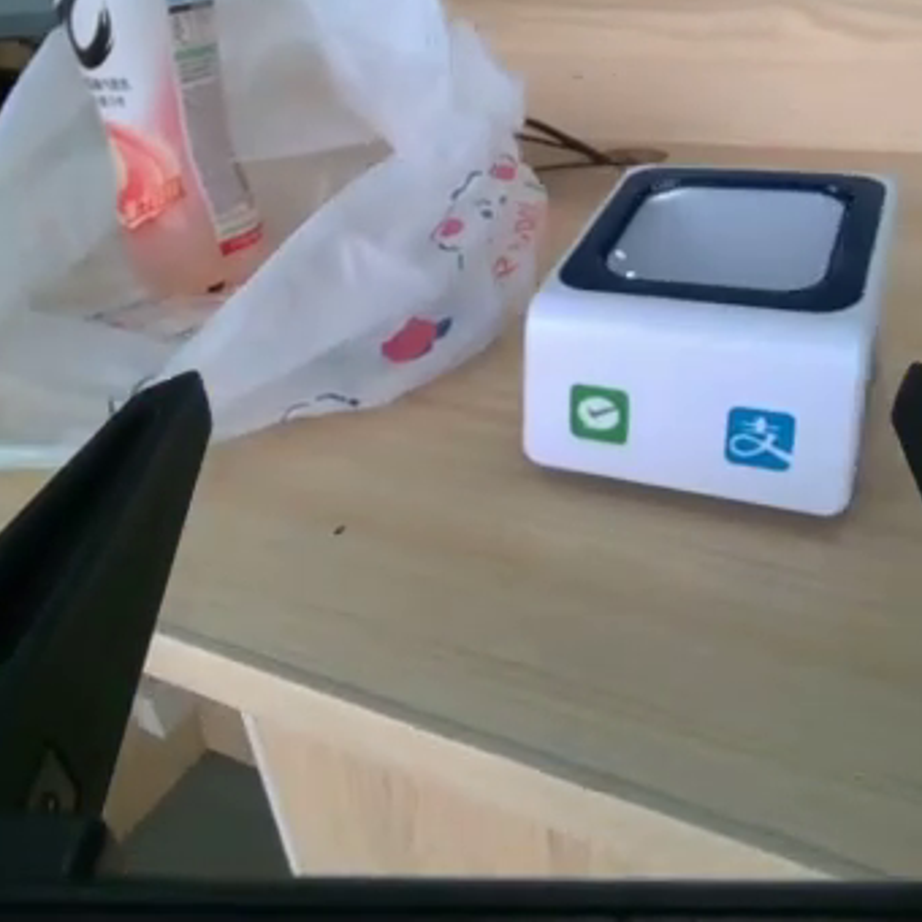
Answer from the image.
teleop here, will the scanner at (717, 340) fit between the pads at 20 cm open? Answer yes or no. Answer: yes
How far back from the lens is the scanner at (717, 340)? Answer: approximately 24.9 cm
